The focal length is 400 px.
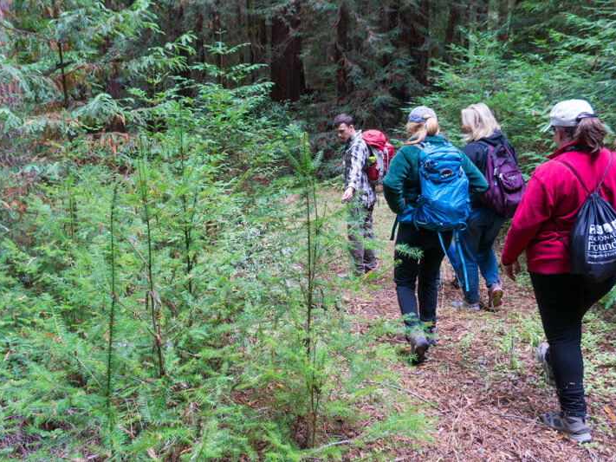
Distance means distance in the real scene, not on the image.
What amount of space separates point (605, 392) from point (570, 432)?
817mm

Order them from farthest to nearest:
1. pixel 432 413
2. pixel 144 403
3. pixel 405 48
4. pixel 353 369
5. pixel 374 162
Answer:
pixel 405 48
pixel 374 162
pixel 432 413
pixel 353 369
pixel 144 403

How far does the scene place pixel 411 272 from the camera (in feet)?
11.7

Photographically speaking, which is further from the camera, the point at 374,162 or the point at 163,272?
the point at 374,162

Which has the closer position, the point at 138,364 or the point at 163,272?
the point at 138,364

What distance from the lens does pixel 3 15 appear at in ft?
19.2

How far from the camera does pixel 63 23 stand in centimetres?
504

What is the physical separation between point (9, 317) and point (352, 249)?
2.26m

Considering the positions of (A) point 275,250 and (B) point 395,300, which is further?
(B) point 395,300

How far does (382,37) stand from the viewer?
12944 mm

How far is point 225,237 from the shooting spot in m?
2.65

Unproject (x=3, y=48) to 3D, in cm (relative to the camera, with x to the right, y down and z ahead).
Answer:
(-359, -214, 476)

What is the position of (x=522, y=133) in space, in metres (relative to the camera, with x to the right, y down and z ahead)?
(3.56, -1.61, 6.59)

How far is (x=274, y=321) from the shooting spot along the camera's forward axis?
2.18m

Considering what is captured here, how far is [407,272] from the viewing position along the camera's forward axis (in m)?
3.56

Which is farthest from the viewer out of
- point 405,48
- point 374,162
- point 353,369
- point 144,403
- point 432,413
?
point 405,48

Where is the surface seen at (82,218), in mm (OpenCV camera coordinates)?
(-1759, -95, 3152)

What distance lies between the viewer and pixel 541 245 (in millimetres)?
2629

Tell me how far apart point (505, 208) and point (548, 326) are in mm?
2126

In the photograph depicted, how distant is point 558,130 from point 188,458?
287 cm

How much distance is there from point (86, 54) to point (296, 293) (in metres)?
5.54

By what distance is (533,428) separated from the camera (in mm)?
2819

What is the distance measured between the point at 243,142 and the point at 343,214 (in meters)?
3.74
